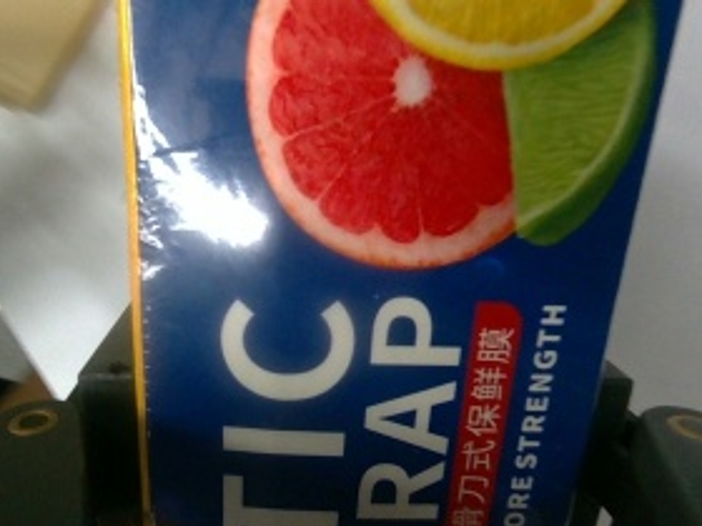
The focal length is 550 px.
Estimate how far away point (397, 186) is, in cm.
5.0
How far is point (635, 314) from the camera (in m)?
0.165
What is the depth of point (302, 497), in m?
0.061
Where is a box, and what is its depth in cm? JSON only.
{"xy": [384, 171], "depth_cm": 5.0}
